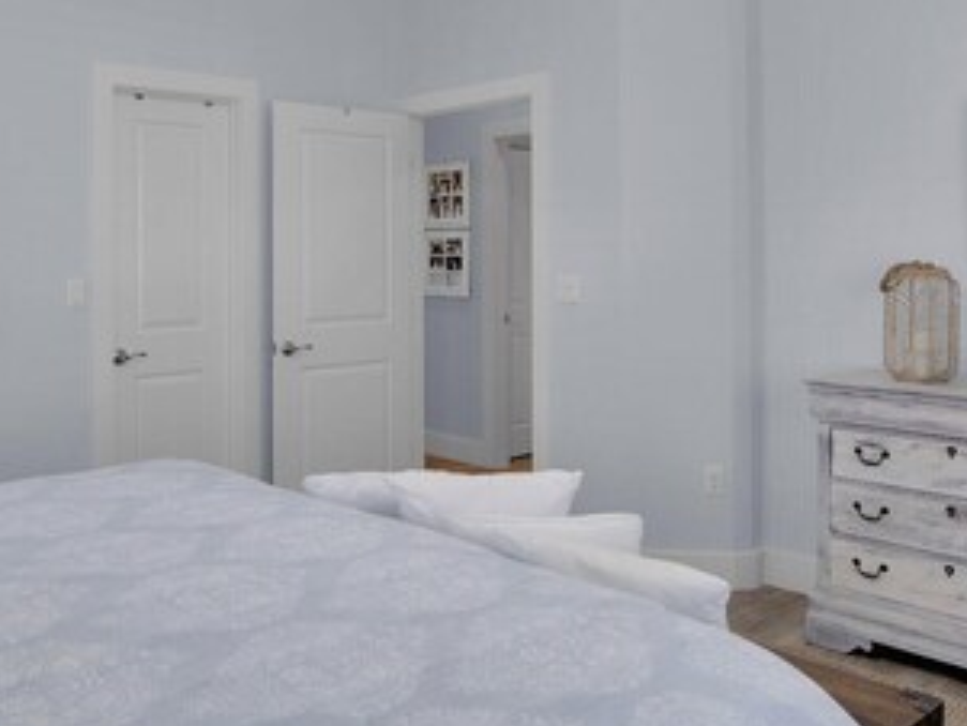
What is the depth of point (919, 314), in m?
3.436
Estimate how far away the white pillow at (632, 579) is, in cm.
176.7
